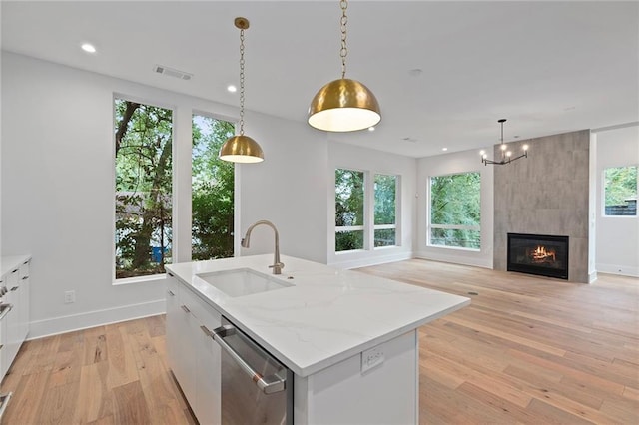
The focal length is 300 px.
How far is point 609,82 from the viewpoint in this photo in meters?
3.41

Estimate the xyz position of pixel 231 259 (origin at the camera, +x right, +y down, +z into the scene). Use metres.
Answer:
(-0.78, 0.42, 2.60)

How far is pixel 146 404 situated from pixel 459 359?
8.15ft

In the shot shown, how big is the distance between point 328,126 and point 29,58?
339cm

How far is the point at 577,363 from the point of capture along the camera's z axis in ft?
8.35

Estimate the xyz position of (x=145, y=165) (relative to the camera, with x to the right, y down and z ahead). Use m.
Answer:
(-2.21, -0.60, 3.76)

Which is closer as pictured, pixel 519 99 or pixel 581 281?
pixel 519 99

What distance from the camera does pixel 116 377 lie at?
7.52 feet

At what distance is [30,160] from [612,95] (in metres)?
6.78

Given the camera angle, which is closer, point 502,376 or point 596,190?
point 502,376

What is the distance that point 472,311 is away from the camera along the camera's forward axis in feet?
12.6

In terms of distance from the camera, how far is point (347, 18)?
7.64 feet

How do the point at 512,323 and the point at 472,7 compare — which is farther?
the point at 512,323

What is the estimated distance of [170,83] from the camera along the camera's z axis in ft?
11.6

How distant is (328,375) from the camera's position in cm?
93

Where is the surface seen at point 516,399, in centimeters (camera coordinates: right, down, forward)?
(137, 130, 206)

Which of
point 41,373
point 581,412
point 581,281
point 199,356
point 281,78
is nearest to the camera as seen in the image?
point 199,356

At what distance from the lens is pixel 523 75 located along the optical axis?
3262 mm

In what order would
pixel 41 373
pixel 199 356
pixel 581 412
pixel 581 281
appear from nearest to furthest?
1. pixel 199 356
2. pixel 581 412
3. pixel 41 373
4. pixel 581 281

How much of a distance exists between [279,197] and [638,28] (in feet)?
13.8

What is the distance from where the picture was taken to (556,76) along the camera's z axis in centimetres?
327

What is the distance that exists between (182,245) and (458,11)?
3816 millimetres

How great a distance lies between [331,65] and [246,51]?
872mm
